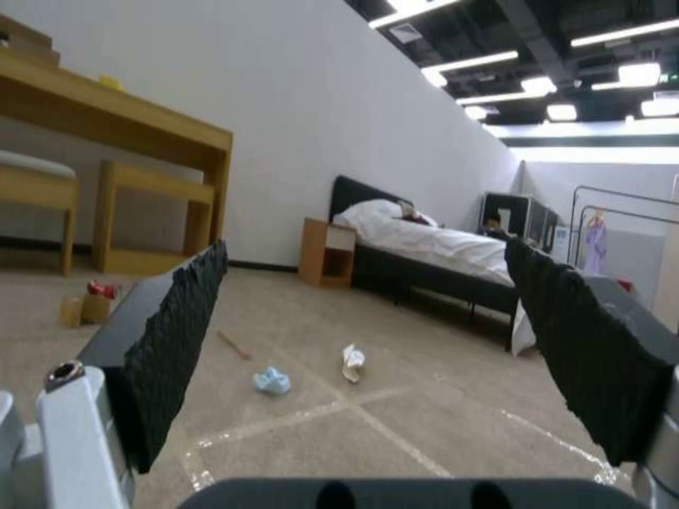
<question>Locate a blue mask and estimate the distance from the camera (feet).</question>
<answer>(271,382), 3.5ft</answer>
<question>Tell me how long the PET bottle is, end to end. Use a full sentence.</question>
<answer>This photo doesn't show any PET bottle.</answer>
